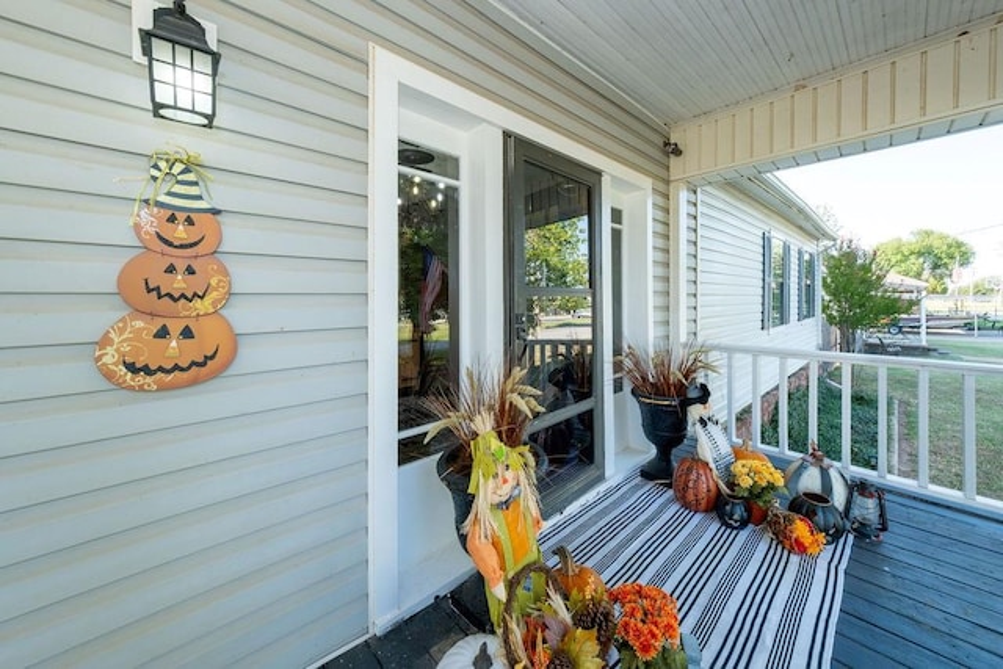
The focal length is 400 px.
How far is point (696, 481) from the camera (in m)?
2.389
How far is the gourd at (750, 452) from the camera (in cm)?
247.9
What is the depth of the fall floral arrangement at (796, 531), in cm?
197.7
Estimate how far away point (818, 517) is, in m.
2.047
